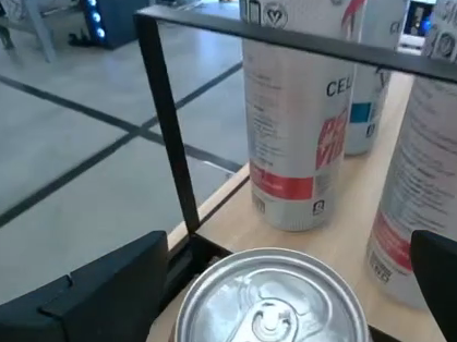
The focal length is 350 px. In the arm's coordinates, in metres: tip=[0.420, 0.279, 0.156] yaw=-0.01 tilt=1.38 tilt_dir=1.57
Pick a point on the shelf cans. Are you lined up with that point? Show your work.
Shelf cans: at (289, 106)
Spot straight below the gripper: (289, 269)
Gap right in the picture ≈ 0.005 m
Gap up in the picture ≈ 0.079 m
Picture right, in the arm's axes = (cos(yaw), sin(yaw)) = (cos(-0.01), sin(-0.01)) = (1.000, -0.010)
Picture up, in the arm's axes = (-sin(yaw), cos(yaw)) = (0.010, 1.000)
Move = gap right * picture right + gap up * picture up = 0.005 * (1.000, -0.010) + 0.079 * (0.010, 1.000) = (0.006, 0.079) m
New position = tip + move = (0.420, 0.279) + (0.006, 0.079) = (0.426, 0.358) m
Length of the move = sqrt(0.006^2 + 0.079^2) = 0.079 m
Lined up (within 0.02 m)? 0.079 >= 0.02, so no
